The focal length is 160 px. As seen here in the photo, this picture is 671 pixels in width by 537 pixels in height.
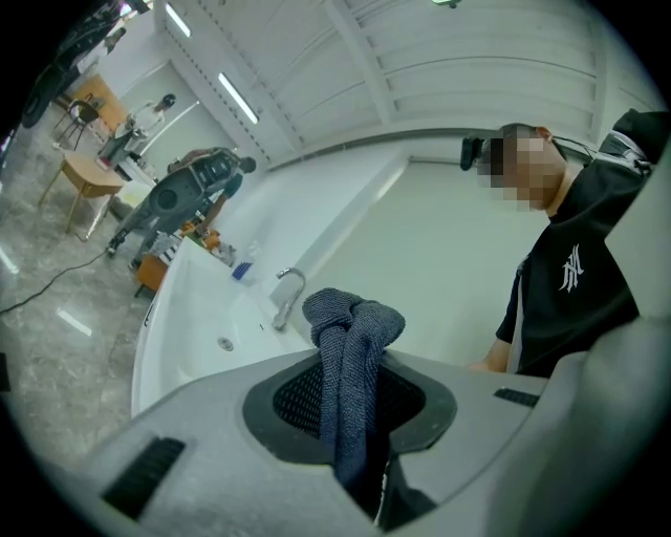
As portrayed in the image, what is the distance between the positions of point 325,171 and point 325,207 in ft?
2.876

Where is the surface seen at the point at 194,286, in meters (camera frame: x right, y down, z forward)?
(-0.658, 0.082, 0.562)

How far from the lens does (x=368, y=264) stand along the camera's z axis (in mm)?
913

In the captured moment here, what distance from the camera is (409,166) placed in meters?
1.371

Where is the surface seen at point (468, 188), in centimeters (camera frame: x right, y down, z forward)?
(93.5, -59.1, 90.5)

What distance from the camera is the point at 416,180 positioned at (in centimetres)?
118.3

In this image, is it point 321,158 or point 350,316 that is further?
point 321,158

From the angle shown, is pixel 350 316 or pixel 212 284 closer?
pixel 350 316

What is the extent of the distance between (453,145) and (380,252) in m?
1.295

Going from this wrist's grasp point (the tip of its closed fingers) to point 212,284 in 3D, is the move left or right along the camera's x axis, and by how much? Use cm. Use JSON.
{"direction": "left", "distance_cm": 63.5}

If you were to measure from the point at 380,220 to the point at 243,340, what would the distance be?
1.064 metres

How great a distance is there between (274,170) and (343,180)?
141.60 inches

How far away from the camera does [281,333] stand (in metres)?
0.622

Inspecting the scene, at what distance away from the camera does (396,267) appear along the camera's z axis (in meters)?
0.822

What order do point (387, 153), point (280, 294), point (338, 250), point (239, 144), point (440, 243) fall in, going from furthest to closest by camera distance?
point (239, 144), point (387, 153), point (338, 250), point (280, 294), point (440, 243)

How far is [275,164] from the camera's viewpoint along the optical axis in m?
3.465

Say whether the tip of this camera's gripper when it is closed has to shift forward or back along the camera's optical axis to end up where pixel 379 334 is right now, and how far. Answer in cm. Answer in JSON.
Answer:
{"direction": "back", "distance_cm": 2.6}

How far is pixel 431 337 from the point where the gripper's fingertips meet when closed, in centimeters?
62.9

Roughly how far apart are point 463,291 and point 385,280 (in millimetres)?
381

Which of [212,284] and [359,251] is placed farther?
[359,251]

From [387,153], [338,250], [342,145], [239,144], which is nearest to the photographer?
[338,250]

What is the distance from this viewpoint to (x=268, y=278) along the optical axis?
961mm

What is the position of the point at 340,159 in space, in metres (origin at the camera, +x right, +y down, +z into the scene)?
(-0.007, -1.376, 1.773)

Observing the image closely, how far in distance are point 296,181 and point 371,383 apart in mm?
2366

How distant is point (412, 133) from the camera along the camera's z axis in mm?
1297

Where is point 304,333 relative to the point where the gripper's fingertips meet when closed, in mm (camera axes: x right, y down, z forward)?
(-205, 299, 708)

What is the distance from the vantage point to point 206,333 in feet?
1.457
